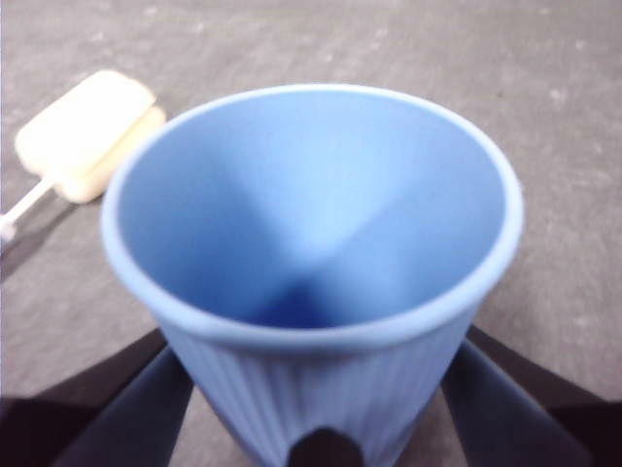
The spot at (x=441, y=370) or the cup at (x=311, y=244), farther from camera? cup at (x=311, y=244)
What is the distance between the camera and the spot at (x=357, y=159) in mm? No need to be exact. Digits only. 112
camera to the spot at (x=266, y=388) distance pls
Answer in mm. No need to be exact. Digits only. 65
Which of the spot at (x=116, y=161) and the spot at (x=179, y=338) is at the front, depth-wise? spot at (x=179, y=338)
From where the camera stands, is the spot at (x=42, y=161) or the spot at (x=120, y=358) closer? spot at (x=120, y=358)
